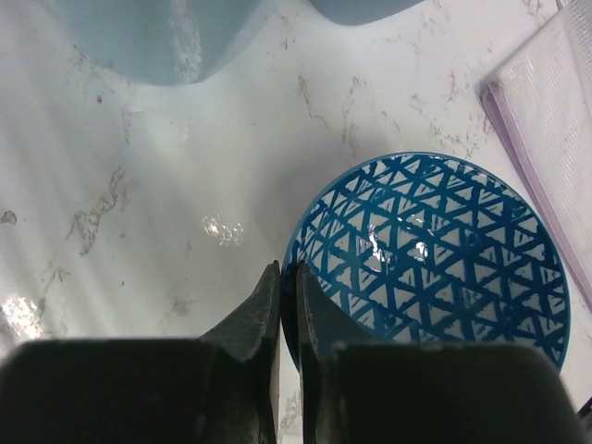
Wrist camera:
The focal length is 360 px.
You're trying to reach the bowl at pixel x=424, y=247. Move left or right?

right

